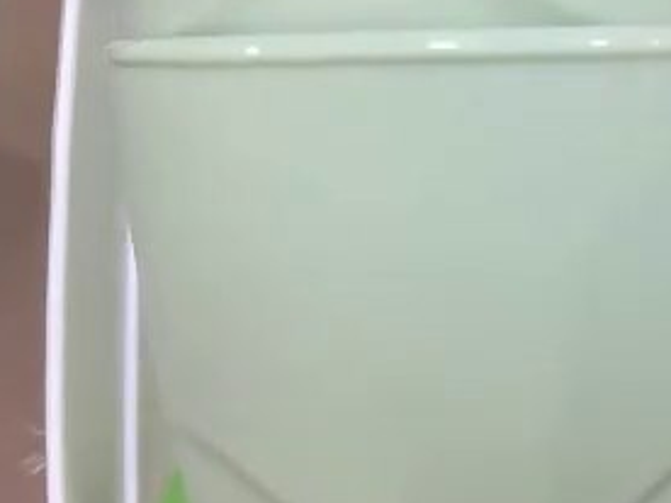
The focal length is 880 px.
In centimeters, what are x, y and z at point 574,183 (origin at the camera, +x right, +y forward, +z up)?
(1.8, 6.4, 0.5)

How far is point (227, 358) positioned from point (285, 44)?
0.029 m

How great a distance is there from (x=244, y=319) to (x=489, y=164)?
0.083 ft

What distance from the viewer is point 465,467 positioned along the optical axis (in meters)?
0.075

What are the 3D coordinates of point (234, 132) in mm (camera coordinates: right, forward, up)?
(-8, 68, 9)

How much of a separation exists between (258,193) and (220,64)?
0.010 meters

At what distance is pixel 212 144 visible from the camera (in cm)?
6.9

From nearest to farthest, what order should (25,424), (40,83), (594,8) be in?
(594,8) → (25,424) → (40,83)

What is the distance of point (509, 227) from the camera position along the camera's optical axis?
0.065 metres

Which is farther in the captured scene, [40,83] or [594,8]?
[40,83]

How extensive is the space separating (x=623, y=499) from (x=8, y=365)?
16.11 inches

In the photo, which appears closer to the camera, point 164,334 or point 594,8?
point 594,8

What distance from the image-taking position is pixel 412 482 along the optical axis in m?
0.076

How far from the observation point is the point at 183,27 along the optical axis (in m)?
0.069

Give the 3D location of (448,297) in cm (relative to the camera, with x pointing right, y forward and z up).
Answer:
(0.9, 6.8, -0.4)

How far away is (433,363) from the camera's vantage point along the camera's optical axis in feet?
0.232

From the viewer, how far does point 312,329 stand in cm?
7.2

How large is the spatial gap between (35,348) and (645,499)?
40.1 cm

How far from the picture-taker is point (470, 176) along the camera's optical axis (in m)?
0.064

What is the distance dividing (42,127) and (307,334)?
0.445 m

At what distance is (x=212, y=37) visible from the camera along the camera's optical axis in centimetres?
6.7

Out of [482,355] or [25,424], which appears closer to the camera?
[482,355]

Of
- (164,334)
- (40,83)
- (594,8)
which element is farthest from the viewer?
(40,83)
